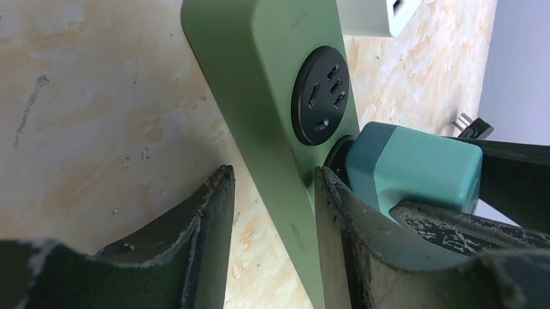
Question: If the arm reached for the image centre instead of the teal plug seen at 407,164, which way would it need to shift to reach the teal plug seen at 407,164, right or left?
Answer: right

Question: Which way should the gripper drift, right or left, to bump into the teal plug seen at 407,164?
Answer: right

